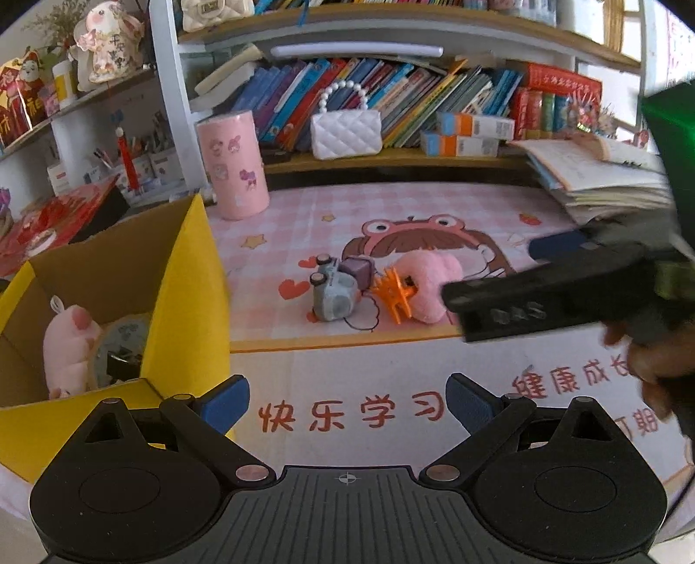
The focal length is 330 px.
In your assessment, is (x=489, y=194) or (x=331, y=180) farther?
(x=331, y=180)

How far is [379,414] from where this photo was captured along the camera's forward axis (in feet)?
0.729

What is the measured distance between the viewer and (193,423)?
75 mm

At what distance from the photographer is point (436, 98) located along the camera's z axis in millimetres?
543

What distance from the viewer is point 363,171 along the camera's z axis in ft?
1.927

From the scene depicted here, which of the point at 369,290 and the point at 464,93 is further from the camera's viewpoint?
the point at 464,93

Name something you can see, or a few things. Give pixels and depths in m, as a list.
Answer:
- pink plush (429, 282): 0.264 m
- white quilted purse (346, 132): 0.533 m
- pink cartoon mat (304, 217): 0.477 m
- low bookshelf (435, 158): 0.556 m
- purple cube (360, 269): 0.308 m
- pink cylinder (233, 164): 0.437 m

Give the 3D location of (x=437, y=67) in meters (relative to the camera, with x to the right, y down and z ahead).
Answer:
(0.174, -0.422, 0.517)

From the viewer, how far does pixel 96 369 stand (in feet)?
0.612

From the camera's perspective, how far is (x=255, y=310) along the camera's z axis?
0.320 metres

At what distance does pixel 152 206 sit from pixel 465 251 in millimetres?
634

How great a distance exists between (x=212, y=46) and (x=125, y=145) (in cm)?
27.1

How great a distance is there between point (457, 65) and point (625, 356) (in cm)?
55.7

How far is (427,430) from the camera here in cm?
20.7

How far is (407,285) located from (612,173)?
394 mm

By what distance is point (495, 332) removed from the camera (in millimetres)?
129

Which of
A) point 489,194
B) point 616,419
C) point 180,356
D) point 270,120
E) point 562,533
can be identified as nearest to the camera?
point 562,533

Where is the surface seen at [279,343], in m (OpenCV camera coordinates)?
(-0.061, 0.055, 0.283)
